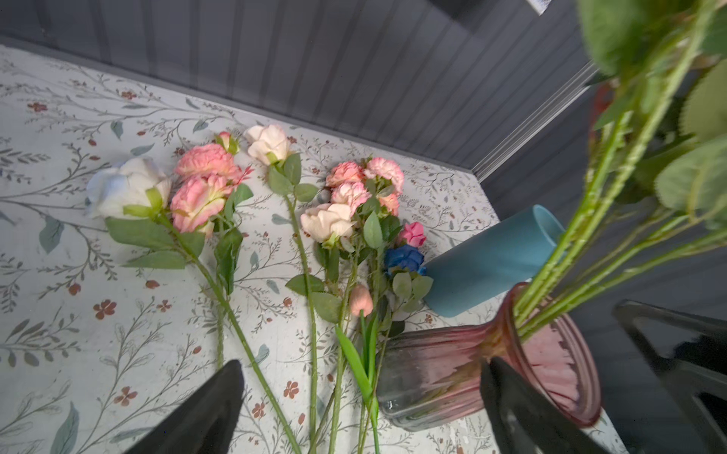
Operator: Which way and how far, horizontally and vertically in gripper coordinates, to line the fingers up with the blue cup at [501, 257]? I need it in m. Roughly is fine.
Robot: 0.18 meters right, then 0.10 meters down
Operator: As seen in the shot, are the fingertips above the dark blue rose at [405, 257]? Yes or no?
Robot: No
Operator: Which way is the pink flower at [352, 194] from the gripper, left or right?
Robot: Left
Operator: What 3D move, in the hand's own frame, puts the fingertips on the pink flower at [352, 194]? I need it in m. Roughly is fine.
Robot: 0.02 meters left, then 0.05 meters down, then 0.32 meters forward
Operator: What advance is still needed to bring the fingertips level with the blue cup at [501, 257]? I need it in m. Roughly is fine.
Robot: 0.22 meters
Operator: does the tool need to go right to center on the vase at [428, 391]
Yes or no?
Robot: Yes
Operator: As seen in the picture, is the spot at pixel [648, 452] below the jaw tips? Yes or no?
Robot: Yes
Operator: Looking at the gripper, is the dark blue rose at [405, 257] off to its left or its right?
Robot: Right
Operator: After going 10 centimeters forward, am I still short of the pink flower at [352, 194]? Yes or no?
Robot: Yes
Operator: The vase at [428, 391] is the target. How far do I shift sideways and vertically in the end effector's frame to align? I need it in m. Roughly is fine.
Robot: 0.07 meters right, then 0.17 meters down
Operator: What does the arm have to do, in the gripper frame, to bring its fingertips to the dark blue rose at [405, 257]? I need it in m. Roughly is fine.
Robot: 0.06 meters right, then 0.13 meters down, then 0.26 meters forward
